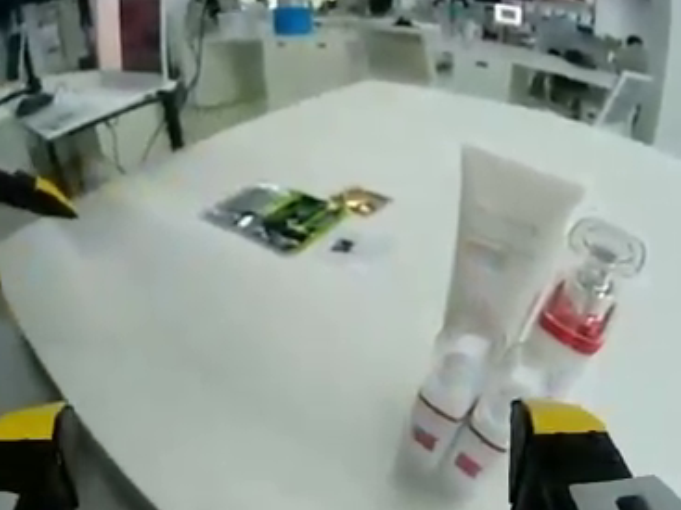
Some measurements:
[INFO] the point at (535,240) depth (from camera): 163 millimetres
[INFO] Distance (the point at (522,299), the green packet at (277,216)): 361 millimetres
